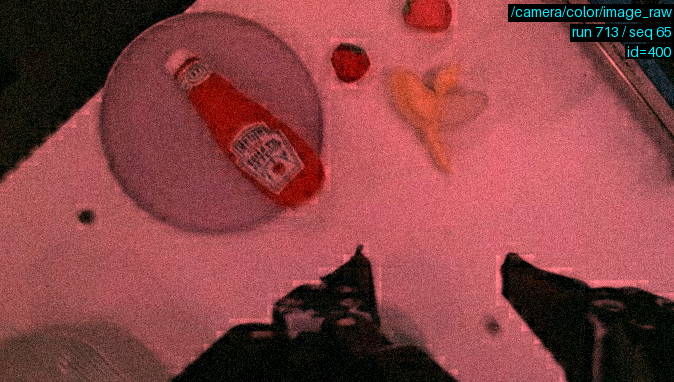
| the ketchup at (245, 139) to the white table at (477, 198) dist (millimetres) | 266 |
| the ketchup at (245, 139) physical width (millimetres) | 56 |
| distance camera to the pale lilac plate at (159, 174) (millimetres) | 523 |
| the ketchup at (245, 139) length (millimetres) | 204 |
